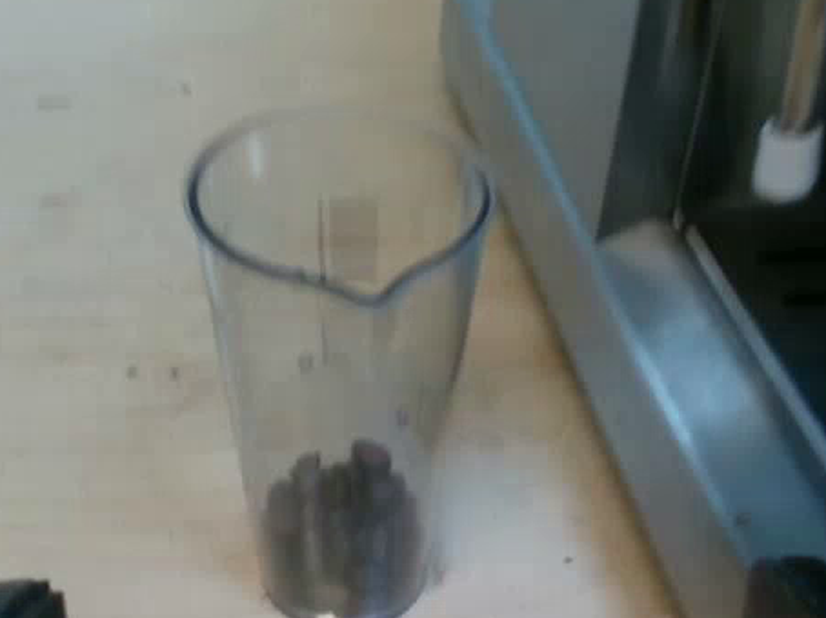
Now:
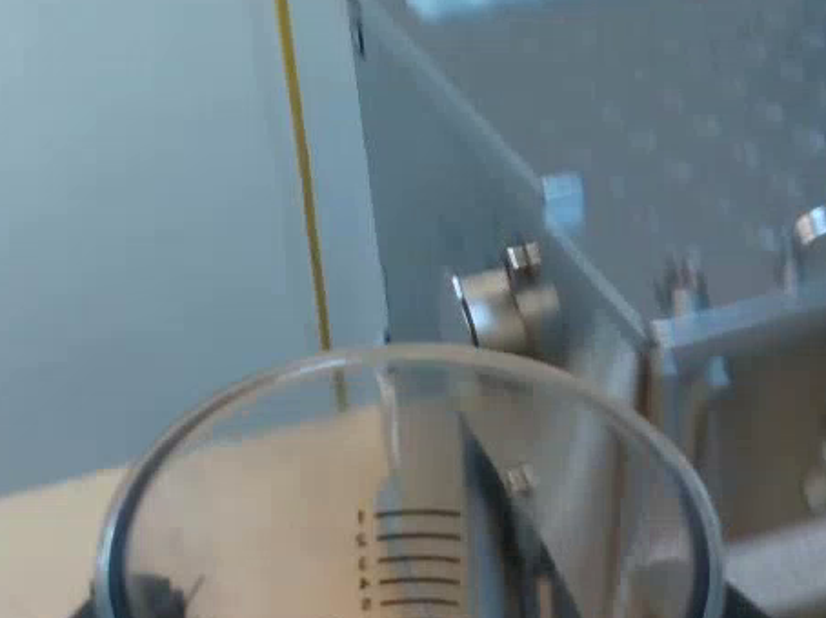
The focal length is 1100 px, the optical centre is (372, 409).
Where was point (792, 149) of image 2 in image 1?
out of view
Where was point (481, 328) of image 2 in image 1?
out of view
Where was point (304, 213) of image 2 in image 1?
out of view
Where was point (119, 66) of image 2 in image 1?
out of view
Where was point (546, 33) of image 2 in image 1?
out of view
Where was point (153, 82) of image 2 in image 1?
out of view
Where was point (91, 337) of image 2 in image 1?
out of view
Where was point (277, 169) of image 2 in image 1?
out of view
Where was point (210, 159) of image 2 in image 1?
out of view
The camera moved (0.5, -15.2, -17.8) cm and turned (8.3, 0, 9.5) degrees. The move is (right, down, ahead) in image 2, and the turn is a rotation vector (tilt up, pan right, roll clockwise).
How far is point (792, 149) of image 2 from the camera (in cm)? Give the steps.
Match in image 1: out of view, so can't triangulate
Depth: about 26.1 cm
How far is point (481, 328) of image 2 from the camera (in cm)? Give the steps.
Match in image 1: out of view, so can't triangulate
Depth: about 28.9 cm
